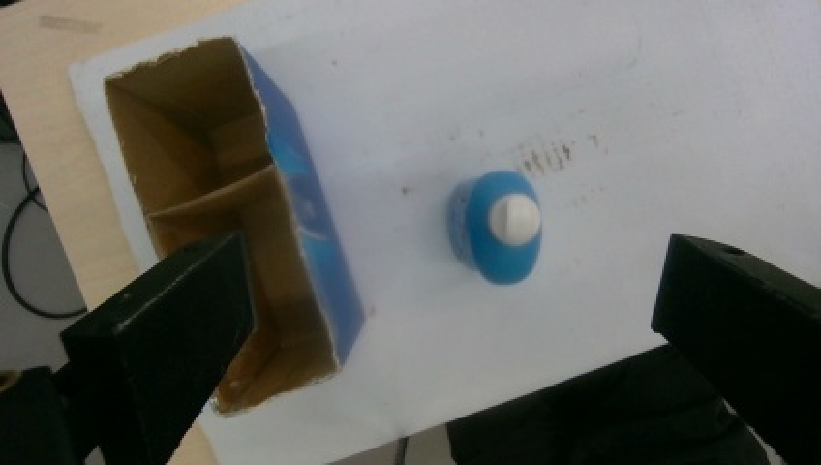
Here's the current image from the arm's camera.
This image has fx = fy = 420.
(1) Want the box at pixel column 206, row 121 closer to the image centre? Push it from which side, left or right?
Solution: left
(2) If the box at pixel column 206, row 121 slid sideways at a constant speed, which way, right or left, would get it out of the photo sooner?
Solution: left
